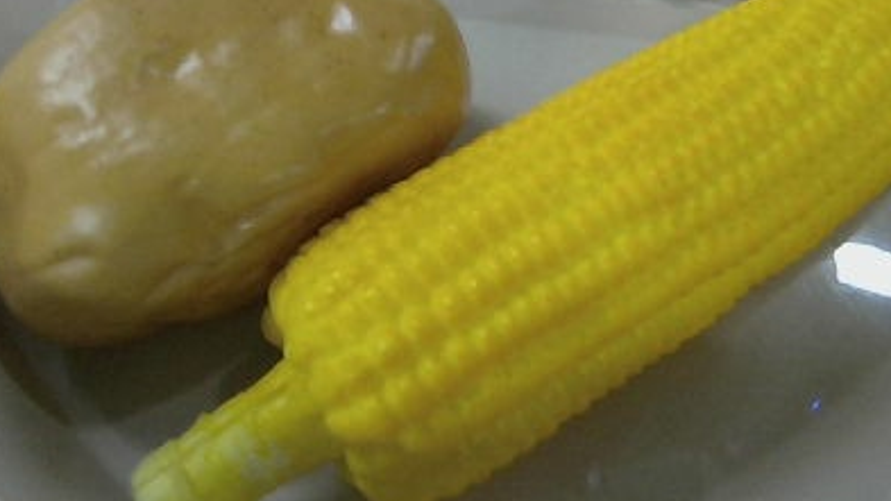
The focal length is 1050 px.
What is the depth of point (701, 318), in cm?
18.0
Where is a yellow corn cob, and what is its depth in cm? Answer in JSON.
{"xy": [556, 255], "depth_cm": 16.7}
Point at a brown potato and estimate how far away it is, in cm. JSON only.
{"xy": [218, 98], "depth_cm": 17.4}
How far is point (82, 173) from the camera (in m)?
0.17
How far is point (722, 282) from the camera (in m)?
0.18
